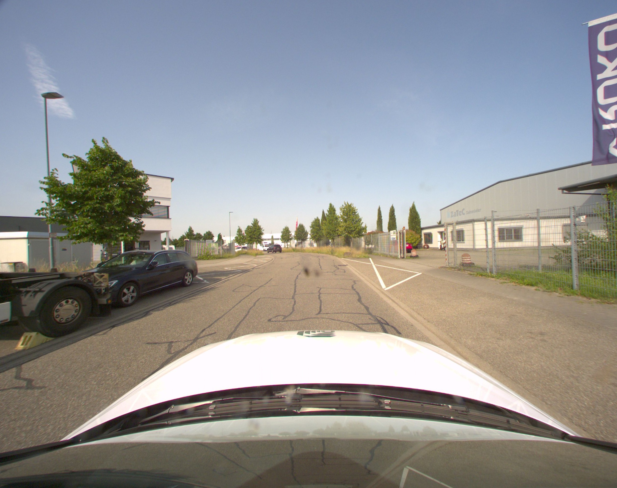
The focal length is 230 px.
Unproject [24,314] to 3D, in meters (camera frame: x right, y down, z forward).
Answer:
(-4.87, 1.19, 3.90)

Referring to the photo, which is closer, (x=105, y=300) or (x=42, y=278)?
(x=42, y=278)

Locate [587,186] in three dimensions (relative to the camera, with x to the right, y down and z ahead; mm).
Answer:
(25665, -5143, 21562)

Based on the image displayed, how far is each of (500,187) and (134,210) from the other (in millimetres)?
43231

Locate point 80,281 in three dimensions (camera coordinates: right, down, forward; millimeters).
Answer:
(-4582, 751, 4551)

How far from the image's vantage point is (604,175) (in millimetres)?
21704

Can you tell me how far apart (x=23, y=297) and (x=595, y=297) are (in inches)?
437

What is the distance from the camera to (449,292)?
6.21 metres

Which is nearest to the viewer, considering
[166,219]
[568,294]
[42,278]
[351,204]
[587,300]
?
[42,278]

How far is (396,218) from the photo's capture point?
41210 mm

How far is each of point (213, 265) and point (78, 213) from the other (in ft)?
31.3

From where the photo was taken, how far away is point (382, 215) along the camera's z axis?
43.2 m

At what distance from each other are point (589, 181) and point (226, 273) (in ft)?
96.8

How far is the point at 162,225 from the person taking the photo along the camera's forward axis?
1113 inches

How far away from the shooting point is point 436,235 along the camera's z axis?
29210 mm

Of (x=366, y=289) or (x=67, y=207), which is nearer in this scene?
(x=366, y=289)

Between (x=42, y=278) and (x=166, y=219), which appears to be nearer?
(x=42, y=278)

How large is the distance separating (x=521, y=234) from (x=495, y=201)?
16355 millimetres

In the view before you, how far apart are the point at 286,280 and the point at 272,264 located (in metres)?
9.13

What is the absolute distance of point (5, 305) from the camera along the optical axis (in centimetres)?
354

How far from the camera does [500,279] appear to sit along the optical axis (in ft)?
24.8

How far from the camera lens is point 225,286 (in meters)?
9.13

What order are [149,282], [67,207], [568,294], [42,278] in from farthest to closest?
[67,207] → [149,282] → [568,294] → [42,278]
